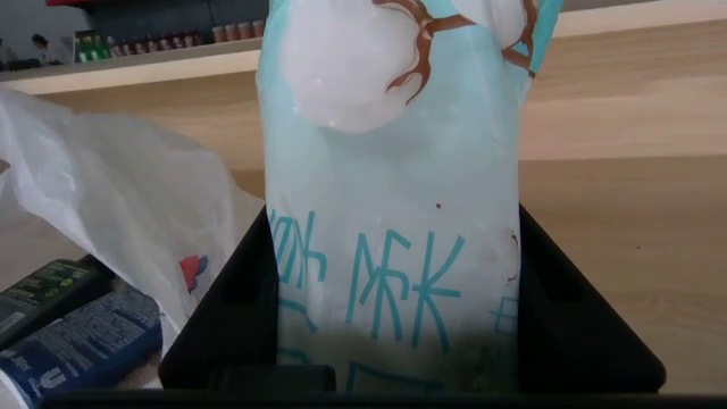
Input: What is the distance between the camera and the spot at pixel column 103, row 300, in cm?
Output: 26.0 cm.
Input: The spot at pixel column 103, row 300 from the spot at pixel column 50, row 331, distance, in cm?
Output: 3.3 cm.
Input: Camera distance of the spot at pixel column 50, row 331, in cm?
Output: 23.2 cm.
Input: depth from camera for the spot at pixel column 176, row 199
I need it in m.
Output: 0.206 m.
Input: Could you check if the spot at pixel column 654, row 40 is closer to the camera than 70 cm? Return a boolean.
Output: True
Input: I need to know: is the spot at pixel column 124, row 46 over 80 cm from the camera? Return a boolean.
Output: True
